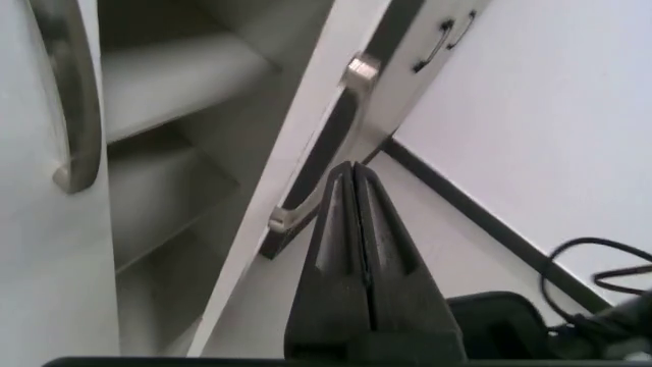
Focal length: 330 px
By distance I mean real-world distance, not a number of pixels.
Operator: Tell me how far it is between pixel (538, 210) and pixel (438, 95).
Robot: ~0.58m.
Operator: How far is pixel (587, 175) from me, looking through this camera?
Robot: ~1.25m.
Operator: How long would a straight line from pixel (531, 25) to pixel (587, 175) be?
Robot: ~0.61m.
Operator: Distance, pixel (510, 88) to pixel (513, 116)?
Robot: ~0.11m.
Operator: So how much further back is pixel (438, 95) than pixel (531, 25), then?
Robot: ~0.21m.
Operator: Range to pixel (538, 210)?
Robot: ~1.22m.
